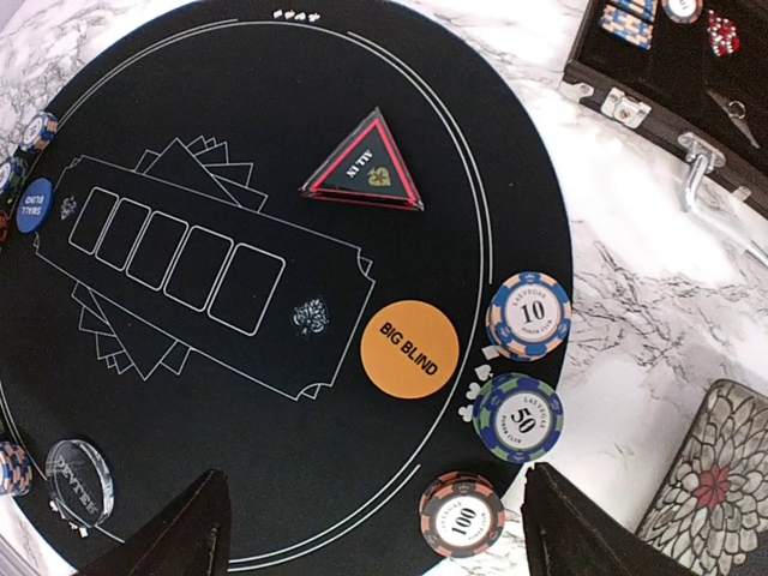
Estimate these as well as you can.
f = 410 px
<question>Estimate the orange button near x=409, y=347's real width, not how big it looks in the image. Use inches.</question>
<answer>Around 1.9 in</answer>
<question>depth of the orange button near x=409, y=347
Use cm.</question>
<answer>Around 20.3 cm</answer>
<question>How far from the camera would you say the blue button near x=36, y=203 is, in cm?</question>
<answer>Around 25.7 cm</answer>
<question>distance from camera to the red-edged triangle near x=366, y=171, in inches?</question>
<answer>Around 8.8 in</answer>
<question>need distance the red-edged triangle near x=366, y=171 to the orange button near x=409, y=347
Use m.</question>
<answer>Around 0.099 m</answer>
